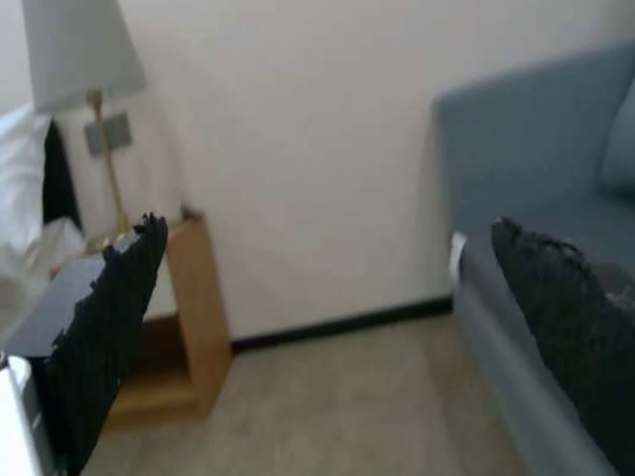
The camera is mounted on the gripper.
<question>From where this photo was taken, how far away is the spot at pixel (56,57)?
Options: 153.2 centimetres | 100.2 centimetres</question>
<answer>100.2 centimetres</answer>
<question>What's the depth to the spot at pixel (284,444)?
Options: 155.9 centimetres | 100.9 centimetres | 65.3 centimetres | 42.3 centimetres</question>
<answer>100.9 centimetres</answer>
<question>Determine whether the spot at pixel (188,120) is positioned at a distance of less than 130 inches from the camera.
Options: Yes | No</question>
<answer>Yes</answer>
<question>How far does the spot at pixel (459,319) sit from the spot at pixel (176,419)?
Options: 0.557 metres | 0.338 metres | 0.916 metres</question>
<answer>0.916 metres</answer>
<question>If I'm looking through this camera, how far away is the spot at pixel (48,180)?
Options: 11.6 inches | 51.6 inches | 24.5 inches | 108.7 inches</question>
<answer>51.6 inches</answer>
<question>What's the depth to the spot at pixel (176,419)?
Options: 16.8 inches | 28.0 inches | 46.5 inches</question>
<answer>46.5 inches</answer>
